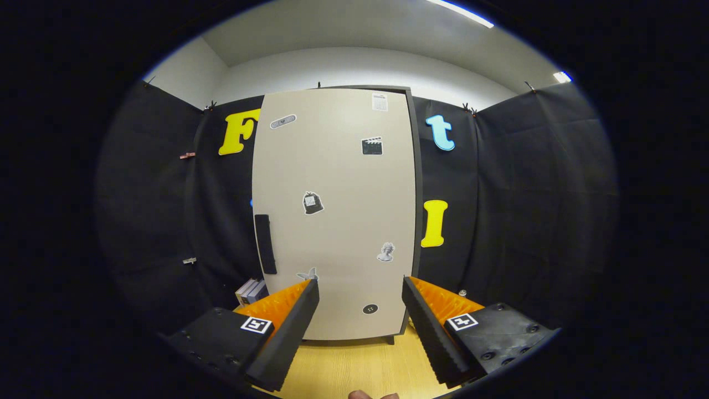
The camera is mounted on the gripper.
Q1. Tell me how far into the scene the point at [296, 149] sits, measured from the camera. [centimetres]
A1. Looks like 32.4cm.

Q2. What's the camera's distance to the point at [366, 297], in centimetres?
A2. Roughly 37.1cm.

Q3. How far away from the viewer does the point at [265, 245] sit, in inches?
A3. 12.7in, roughly.

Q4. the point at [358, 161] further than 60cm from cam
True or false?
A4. False.

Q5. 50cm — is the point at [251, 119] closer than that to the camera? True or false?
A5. False.

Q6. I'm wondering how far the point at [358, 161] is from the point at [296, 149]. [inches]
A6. Roughly 5.0in.

